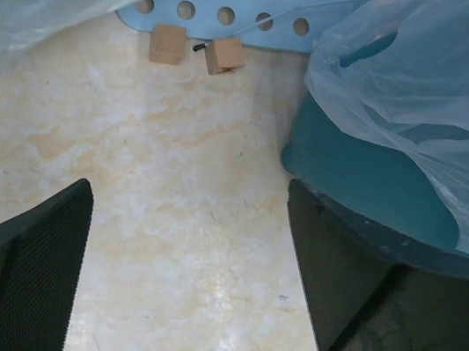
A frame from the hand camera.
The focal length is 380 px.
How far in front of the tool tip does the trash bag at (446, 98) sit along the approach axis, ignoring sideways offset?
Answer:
Looks like 2.4 in.
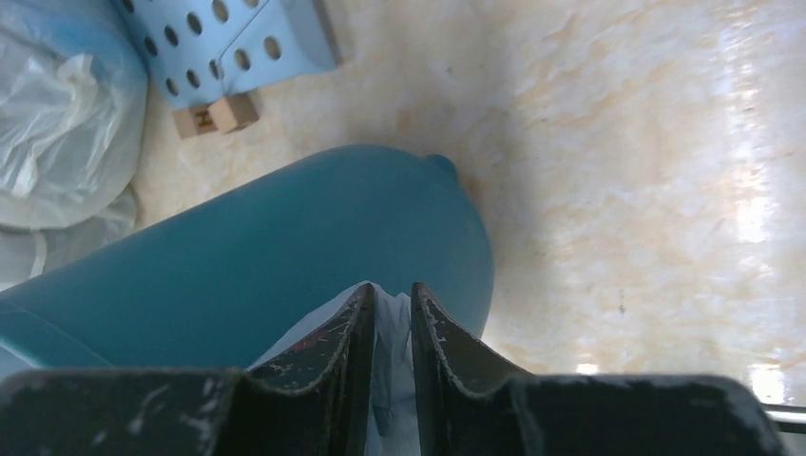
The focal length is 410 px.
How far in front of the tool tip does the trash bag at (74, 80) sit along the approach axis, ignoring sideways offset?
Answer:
Looks like 9.3 in.
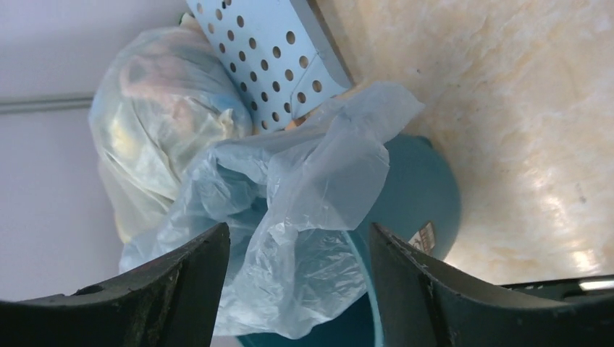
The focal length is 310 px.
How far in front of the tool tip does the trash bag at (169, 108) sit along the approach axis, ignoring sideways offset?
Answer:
Looks like 12.8 in.
